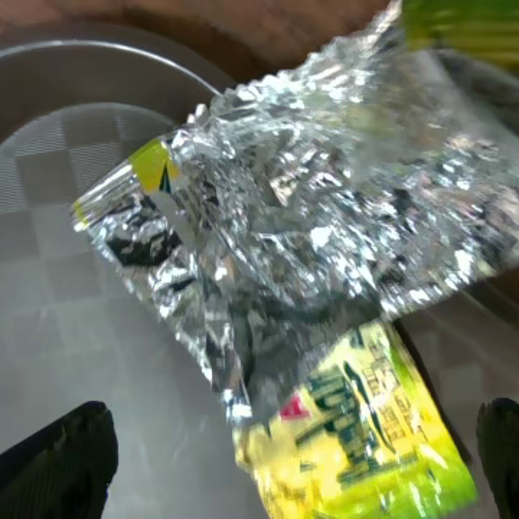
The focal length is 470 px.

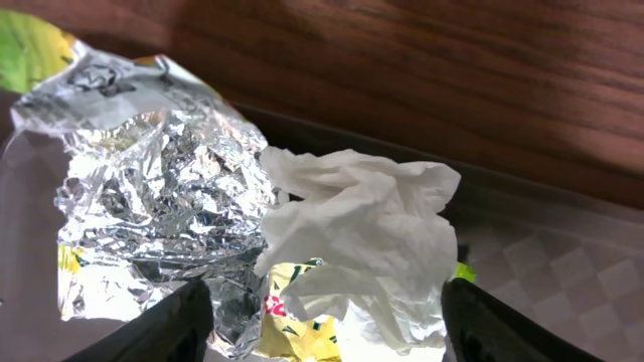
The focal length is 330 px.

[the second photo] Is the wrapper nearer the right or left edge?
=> left
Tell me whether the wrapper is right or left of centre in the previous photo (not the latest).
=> right
